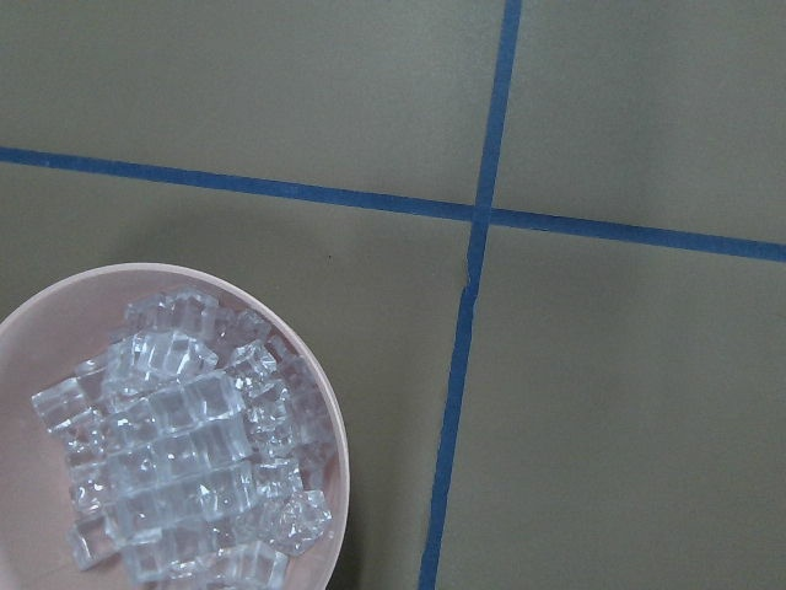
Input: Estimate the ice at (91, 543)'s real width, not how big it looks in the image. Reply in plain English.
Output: It's about 2.1cm across.
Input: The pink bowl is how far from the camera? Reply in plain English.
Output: Looks like 29.9cm.
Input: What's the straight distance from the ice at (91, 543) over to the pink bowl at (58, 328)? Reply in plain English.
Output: ~12.4cm
